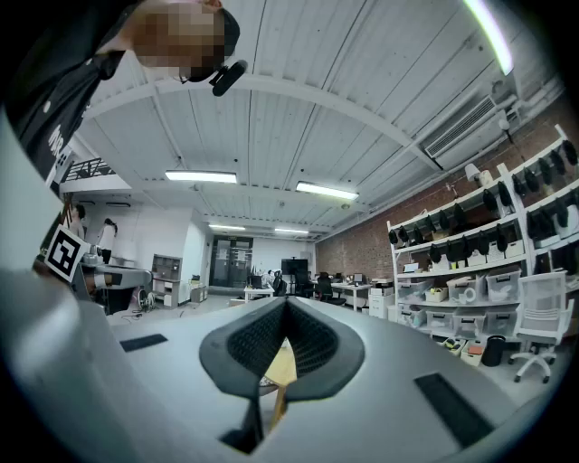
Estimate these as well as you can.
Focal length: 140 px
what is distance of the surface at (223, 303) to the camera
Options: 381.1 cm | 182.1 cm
381.1 cm

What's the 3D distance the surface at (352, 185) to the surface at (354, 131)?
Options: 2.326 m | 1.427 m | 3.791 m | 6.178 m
1.427 m

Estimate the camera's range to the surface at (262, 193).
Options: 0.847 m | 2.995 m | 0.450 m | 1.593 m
2.995 m

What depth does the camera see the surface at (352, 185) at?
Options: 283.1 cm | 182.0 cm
283.1 cm

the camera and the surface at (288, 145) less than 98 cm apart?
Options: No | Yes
No

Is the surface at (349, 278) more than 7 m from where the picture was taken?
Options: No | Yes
No

